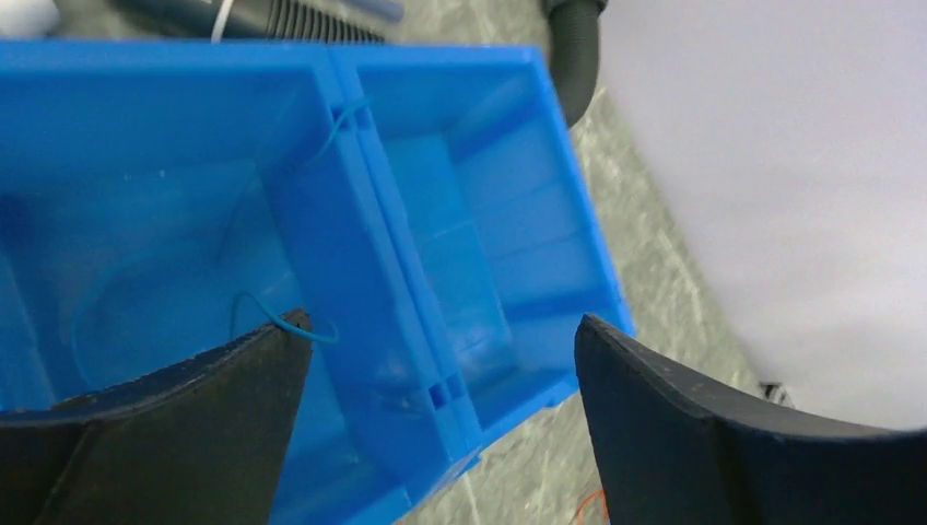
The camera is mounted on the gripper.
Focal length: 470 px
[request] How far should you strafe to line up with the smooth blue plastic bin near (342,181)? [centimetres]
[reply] 5 to the left
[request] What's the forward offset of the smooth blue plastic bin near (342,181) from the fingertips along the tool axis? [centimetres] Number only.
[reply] 9
